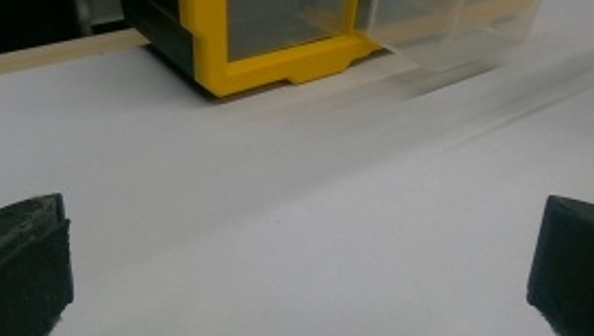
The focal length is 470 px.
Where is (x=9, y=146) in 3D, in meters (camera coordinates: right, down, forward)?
(-0.179, -0.014, 0.278)

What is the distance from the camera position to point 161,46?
0.355 m

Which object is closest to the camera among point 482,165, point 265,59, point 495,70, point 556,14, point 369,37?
point 482,165

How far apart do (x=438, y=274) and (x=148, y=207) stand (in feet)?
0.492

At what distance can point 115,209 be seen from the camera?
0.243 meters

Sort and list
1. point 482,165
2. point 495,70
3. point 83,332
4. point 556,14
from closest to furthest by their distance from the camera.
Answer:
point 83,332 < point 482,165 < point 495,70 < point 556,14

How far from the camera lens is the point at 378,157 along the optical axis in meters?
0.299

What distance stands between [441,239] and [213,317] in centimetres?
12.2

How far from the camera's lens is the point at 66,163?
270mm

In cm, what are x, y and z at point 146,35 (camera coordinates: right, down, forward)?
(-12.3, -10.7, 37.5)

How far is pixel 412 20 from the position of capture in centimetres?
33.7

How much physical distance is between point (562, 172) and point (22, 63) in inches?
15.76

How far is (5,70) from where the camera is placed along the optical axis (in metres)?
0.359

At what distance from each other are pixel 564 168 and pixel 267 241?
0.196 m

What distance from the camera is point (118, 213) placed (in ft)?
0.787

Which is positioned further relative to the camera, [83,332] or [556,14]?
[556,14]

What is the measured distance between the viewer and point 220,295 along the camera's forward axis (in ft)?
0.670

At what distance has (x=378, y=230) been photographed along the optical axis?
246 millimetres

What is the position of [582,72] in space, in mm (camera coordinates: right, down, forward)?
(239, -80, 418)

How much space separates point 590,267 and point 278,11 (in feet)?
0.963

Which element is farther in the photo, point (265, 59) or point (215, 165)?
point (265, 59)

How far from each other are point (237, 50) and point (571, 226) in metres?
0.280

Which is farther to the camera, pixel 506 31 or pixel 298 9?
pixel 506 31
